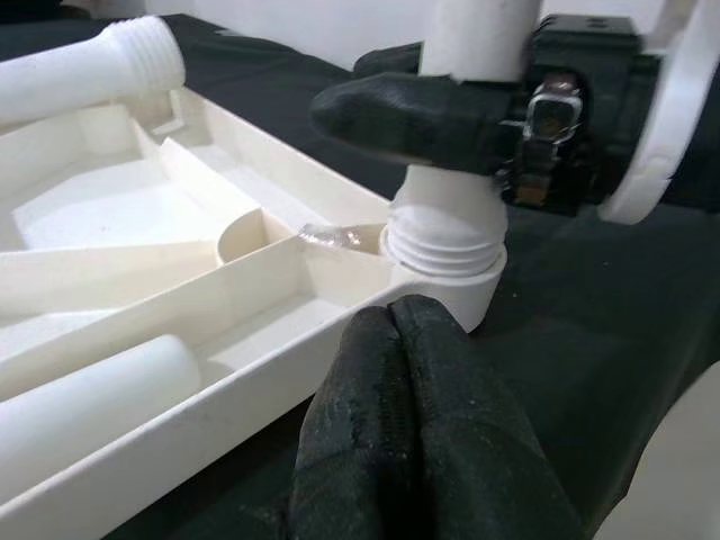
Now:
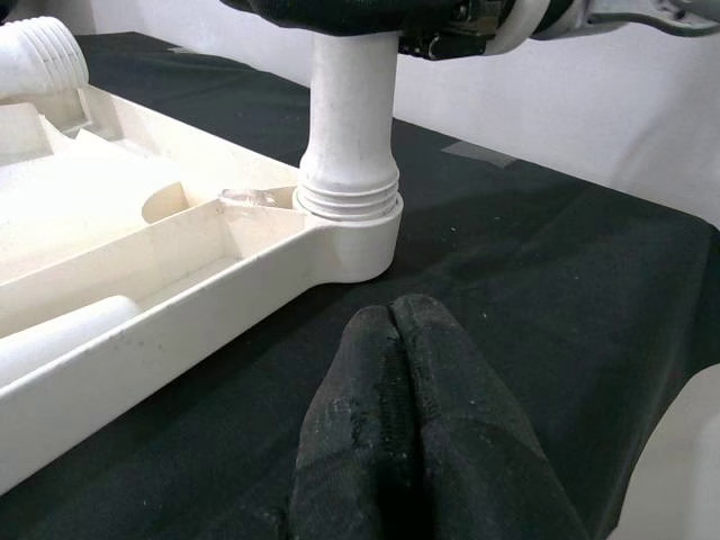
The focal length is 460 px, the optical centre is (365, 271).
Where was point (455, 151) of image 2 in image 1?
hidden
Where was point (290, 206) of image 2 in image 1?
[377, 250]
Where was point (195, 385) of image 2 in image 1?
[257, 454]
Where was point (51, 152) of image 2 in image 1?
[140, 155]
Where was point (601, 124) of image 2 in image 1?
out of view
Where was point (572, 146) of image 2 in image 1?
hidden
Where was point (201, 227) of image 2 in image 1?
[279, 265]
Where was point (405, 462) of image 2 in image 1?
on the gripper
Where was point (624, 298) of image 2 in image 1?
out of view
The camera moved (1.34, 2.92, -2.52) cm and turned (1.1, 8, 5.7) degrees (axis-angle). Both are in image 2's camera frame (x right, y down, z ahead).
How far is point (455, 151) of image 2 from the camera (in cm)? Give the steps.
In image 1: hidden, so can't triangulate
Depth ≈ 43.5 cm
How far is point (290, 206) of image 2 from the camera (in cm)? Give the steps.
In image 1: (377, 250)
Lens distortion: small
With the camera's turn undone = (377, 250) rotated by (-1.1, -8, -5.7) degrees = (311, 261)
Parallax in y = 261 − 206 = 55 px
Pixels from centre = 261 − 271 = -10 px
Depth = (focal length × move down − pixels from centre × move ahead) ÷ parallax = (460 × 2.92 − (-10) × (-2.52)) ÷ 55 = (1343.2 − 25.2) ÷ 55 = 1318 ÷ 55 = 24.0 cm
